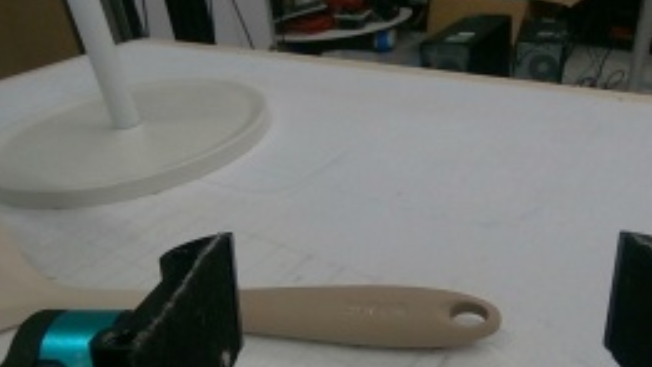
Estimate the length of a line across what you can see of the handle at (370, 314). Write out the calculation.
Real span ≈ 2.2 cm
Opposite edges: (370, 285), (370, 345)
Span in the image = 345 - 285 = 60 px
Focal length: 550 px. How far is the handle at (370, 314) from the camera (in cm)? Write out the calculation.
Distance from the camera = focal length * real span / span in the image = 550 * 2.2 / 60 = 20.2 cm
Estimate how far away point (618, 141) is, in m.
0.336
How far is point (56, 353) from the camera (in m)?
0.073
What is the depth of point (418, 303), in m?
0.199
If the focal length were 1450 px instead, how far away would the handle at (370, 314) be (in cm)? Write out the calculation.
Distance from the camera = focal length * real span / span in the image = 1450 * 2.2 / 60 = 53.2 cm
